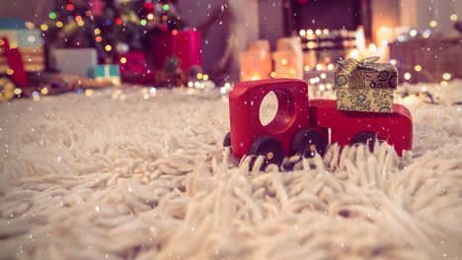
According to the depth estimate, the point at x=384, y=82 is 21.4 inches from the camera.
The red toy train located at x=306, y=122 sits 22.5 inches from the camera.
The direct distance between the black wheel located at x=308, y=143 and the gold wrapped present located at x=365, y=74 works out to 3.9 inches.
